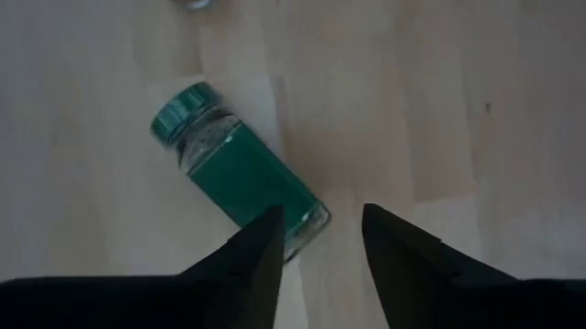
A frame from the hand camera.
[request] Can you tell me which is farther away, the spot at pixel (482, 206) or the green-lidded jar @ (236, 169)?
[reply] Farther: the spot at pixel (482, 206)
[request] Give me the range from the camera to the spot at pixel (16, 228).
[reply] Approximately 0.200 metres.
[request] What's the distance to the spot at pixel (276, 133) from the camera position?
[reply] I'd say 0.200 metres.
